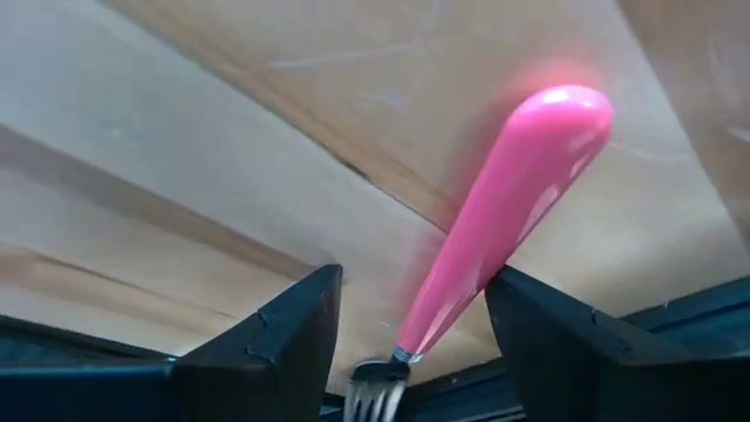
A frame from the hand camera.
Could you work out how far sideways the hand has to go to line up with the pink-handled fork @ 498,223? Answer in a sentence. The lateral offset of the pink-handled fork @ 498,223 from the gripper fingertips is 0.6 inches right.
